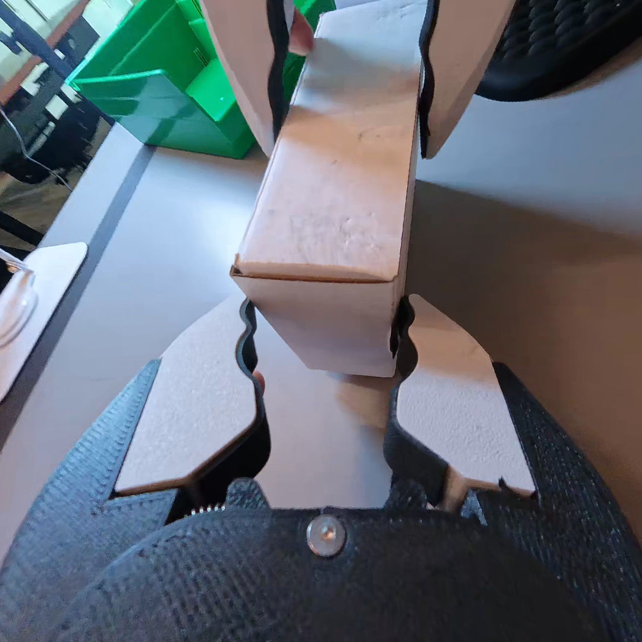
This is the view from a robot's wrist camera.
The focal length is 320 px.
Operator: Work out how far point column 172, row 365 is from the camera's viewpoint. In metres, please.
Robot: 0.09 metres or so.
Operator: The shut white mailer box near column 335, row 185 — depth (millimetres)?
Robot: The depth is 105 millimetres.
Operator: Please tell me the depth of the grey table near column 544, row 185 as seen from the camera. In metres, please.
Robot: I'd estimate 0.19 metres.
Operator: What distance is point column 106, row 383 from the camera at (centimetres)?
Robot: Maybe 29 centimetres.
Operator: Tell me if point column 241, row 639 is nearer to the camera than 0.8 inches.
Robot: No.
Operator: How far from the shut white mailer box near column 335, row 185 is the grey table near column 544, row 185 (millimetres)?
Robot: About 163 millimetres.
